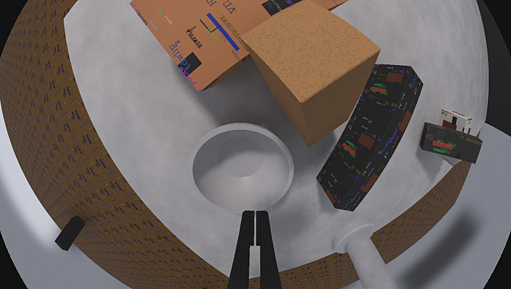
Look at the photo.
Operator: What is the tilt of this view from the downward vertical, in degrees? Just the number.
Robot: 24
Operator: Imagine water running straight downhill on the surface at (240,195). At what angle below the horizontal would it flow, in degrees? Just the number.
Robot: 60
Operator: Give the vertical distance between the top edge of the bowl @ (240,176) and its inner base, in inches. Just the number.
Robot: 1.3
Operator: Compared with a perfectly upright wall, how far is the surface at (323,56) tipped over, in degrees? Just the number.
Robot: 49
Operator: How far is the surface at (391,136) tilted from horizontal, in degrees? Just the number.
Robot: 0
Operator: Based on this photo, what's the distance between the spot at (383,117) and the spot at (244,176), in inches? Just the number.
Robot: 5.9
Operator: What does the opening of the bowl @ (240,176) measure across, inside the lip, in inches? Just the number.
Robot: 3.2
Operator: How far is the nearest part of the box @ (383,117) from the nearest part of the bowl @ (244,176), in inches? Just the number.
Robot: 1.9
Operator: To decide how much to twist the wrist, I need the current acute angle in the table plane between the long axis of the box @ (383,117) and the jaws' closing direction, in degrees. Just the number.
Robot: 68
